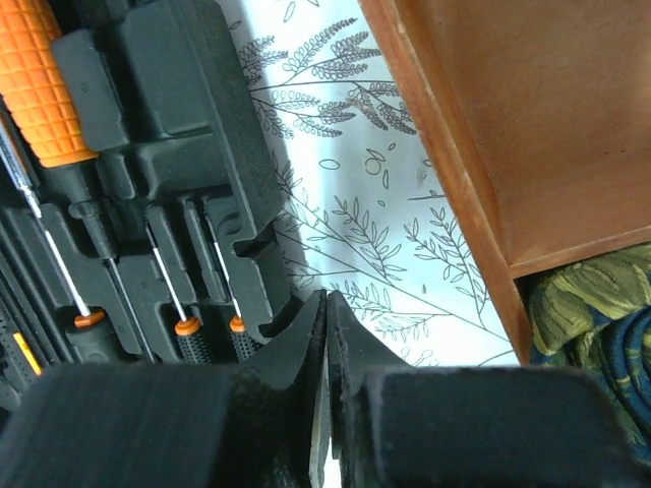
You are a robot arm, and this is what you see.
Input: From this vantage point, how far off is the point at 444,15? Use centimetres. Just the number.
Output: 11.2
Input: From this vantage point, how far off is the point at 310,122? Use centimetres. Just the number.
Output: 14.3
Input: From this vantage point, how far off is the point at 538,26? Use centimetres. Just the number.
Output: 10.7
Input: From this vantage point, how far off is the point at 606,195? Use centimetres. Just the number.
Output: 9.8
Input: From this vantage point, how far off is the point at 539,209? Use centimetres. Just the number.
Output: 10.9
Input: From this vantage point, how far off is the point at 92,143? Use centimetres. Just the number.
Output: 15.0
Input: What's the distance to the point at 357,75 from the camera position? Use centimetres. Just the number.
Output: 13.1
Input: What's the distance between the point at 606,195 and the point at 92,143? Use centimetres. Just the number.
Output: 17.0
